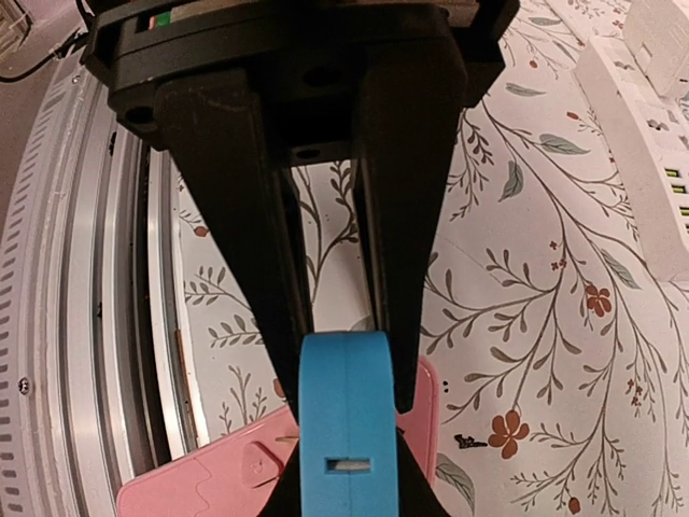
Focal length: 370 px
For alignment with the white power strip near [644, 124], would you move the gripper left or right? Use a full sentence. Measured against the claw, the white power strip near [644, 124] lies right.
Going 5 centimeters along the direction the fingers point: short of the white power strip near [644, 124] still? yep
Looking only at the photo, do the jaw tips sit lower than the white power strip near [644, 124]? Yep.
